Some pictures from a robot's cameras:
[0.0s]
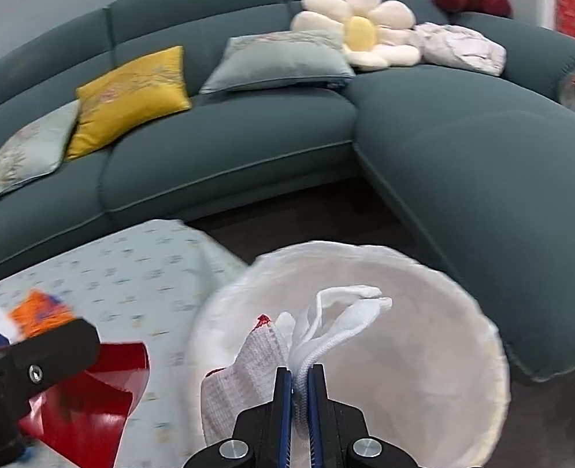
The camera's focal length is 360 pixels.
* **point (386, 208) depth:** 117.3 cm.
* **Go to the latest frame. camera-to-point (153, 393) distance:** 28.1 cm.
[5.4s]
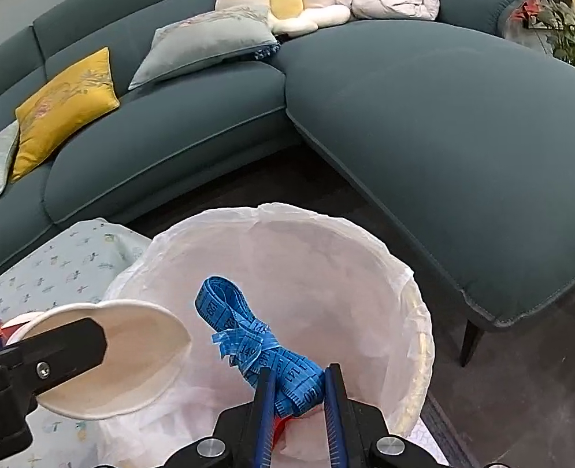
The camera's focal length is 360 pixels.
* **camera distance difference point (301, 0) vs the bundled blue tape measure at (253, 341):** 104.1 cm.
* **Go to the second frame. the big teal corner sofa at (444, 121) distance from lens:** 49.1 cm.
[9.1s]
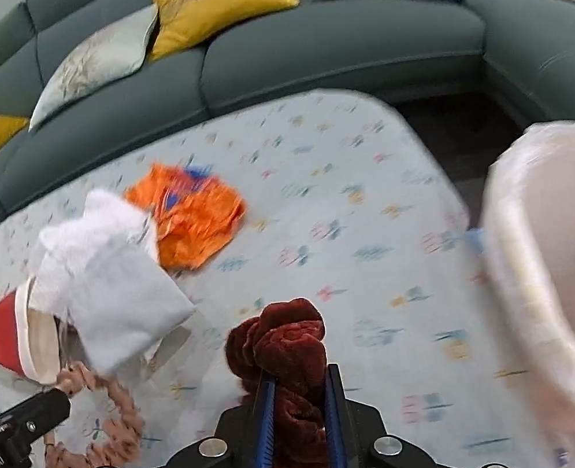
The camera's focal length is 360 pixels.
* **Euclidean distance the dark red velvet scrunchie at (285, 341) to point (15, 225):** 52.9 cm.
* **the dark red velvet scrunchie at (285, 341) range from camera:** 11.3 cm.
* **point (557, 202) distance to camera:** 25.7 cm.
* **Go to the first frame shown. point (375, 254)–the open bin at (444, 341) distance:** 10.8 cm.
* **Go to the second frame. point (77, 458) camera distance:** 20.6 cm.
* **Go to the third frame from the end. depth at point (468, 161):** 57.9 cm.
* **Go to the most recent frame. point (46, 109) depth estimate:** 84.9 cm.
